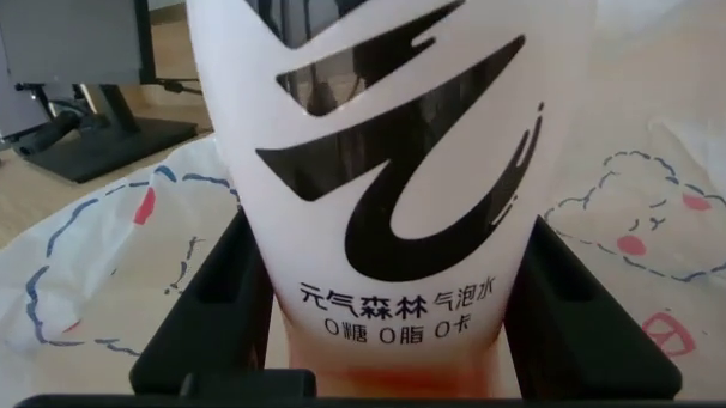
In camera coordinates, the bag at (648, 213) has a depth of 17 centimetres.
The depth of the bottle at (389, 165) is 6 centimetres.
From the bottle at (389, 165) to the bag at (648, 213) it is 17 centimetres.
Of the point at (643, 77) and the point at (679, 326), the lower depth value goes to the point at (679, 326).
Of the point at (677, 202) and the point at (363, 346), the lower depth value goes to the point at (363, 346).
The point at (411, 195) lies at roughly 6 centimetres from the camera.
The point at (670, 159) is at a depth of 18 centimetres.
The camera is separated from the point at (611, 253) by 17 centimetres.
